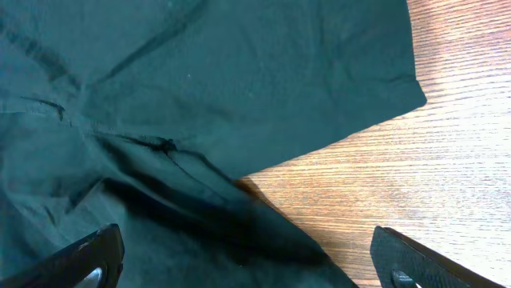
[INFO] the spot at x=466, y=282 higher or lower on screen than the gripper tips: lower
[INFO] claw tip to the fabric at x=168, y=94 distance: 17.3 cm
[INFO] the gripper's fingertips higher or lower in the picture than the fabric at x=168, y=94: lower
